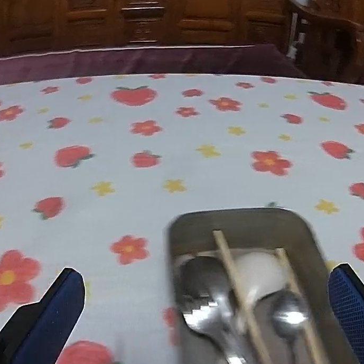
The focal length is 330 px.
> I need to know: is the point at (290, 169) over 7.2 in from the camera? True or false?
True
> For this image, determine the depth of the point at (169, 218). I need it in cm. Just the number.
33.6
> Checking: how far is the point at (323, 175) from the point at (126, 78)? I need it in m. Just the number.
0.421
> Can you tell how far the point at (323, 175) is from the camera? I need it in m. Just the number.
0.402
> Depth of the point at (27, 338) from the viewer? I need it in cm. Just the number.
7.2
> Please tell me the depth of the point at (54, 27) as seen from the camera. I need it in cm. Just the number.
111.0
